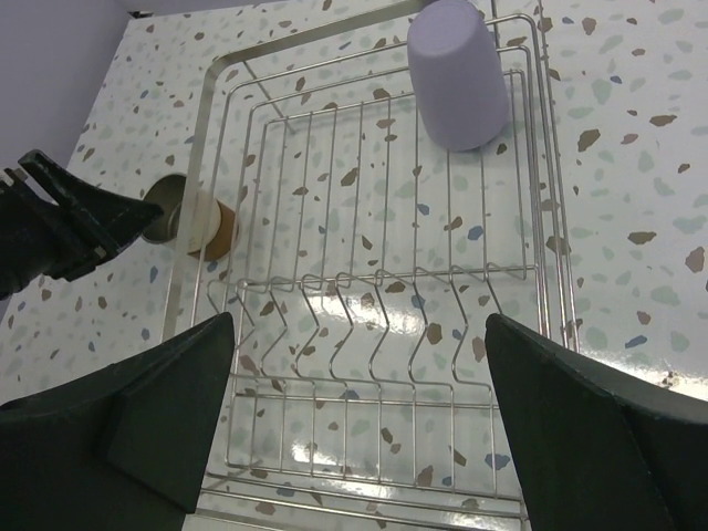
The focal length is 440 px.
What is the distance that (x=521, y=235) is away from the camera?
0.382m

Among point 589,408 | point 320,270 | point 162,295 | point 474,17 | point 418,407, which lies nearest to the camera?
point 589,408

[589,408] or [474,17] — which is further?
[474,17]

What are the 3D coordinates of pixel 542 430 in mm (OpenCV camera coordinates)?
(42, 37, 102)

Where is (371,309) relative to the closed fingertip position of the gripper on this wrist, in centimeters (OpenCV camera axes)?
(0.9, 1.7, 26.4)

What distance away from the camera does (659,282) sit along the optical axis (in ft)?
1.094

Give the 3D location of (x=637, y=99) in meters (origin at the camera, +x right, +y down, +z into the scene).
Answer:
(0.242, -0.152, 0.378)

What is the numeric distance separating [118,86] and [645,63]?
698mm

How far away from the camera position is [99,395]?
0.077 metres

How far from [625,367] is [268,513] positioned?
0.329m

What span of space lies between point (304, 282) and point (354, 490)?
0.200 meters

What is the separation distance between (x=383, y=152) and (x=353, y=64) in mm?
131

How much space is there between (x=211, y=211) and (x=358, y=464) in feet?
0.937

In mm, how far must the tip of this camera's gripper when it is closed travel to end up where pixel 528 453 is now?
65

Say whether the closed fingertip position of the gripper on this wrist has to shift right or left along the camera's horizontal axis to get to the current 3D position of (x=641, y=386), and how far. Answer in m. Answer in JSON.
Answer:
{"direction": "right", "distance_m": 0.056}

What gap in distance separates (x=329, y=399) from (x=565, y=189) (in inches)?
11.16

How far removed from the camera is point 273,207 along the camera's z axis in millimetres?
489

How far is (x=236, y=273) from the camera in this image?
1.587 ft

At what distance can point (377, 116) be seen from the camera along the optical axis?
0.473 m

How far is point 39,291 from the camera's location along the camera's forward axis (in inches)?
23.57

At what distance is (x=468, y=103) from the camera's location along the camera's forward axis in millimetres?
342

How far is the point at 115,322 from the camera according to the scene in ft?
1.738

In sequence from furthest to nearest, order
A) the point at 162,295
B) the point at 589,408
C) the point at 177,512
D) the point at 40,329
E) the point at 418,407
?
1. the point at 40,329
2. the point at 162,295
3. the point at 418,407
4. the point at 177,512
5. the point at 589,408

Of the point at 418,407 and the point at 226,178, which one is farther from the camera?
the point at 226,178

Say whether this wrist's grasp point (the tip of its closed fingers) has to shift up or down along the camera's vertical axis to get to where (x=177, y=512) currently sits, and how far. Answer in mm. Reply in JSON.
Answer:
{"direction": "down", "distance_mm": 40}

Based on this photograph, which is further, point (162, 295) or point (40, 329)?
point (40, 329)

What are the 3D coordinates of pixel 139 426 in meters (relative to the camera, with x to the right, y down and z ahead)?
(-0.045, 0.031, 0.086)
